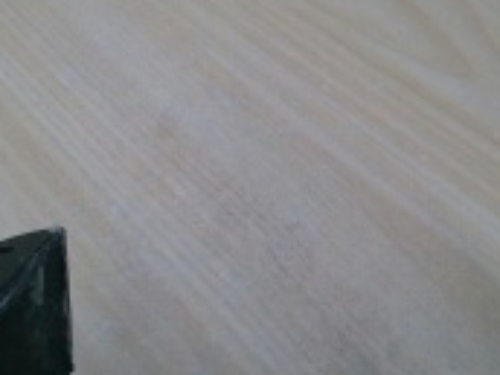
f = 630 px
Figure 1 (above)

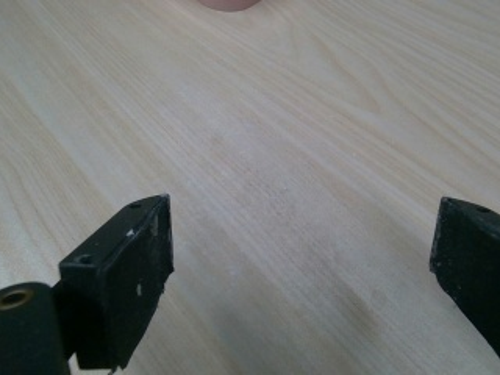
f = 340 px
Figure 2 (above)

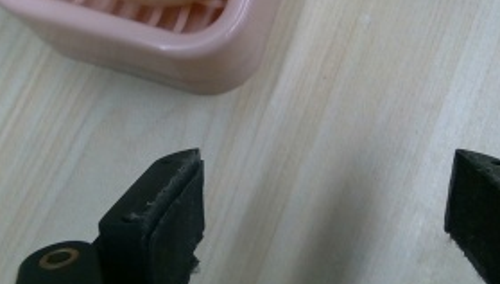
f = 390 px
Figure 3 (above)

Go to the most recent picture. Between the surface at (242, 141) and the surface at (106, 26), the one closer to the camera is the surface at (106, 26).
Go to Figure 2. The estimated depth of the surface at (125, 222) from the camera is 7.8 centimeters.
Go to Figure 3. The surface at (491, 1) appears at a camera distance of 14.2 centimeters.
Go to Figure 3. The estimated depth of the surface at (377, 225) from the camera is 13.2 centimeters.
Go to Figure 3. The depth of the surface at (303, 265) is 13.3 centimeters.
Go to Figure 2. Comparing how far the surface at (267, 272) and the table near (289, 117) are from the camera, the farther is the table near (289, 117).
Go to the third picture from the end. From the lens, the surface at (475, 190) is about 16.0 centimeters away.
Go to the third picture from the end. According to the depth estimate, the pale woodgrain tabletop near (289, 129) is 16.4 centimeters from the camera.
